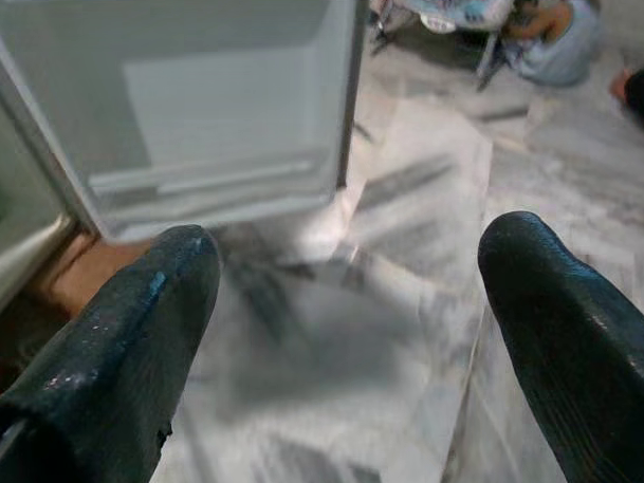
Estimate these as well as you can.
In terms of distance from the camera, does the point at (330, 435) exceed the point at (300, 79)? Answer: yes
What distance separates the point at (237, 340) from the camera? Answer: 0.858 m
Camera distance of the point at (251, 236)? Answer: 1.005 m
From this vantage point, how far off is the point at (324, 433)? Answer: 0.764 m
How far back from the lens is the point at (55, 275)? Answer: 0.672 m
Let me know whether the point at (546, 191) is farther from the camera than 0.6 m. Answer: yes
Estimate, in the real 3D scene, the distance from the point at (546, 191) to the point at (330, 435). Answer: 0.855 m
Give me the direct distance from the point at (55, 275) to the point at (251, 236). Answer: 0.423 m
